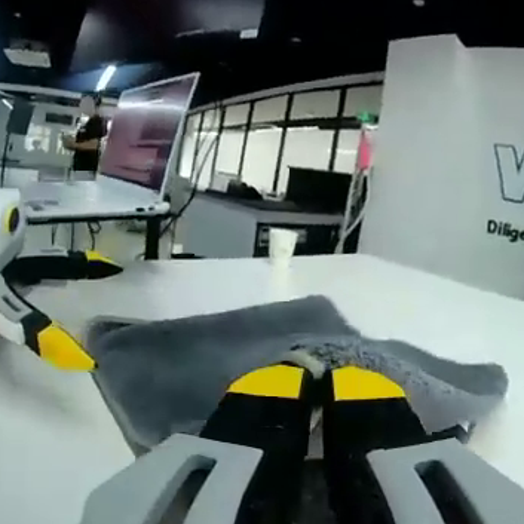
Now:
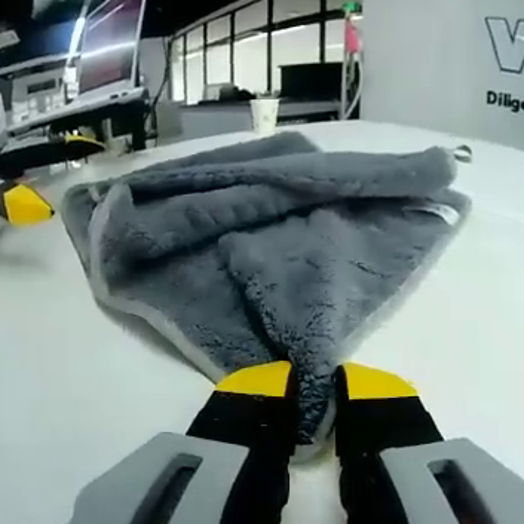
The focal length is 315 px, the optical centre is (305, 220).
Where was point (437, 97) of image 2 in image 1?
[438, 222]
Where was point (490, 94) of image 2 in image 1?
[491, 223]
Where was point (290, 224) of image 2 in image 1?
hidden
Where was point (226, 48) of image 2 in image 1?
[240, 136]
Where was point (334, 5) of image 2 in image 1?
[351, 112]
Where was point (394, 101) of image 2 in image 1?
[397, 224]
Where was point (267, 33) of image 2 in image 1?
[283, 129]
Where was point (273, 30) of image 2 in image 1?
[289, 126]
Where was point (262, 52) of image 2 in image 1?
[273, 148]
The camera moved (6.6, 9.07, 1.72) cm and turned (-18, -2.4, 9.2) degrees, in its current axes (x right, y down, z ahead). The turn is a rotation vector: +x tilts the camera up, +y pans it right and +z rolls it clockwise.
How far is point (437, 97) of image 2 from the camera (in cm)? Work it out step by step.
Match in image 1: (438, 222)
Lens distortion: too large to triangulate
Estimated depth ≈ 232.0 cm
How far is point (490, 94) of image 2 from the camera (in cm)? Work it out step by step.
Match in image 1: (491, 223)
Lens distortion: too large to triangulate
Estimated depth ≈ 202.8 cm
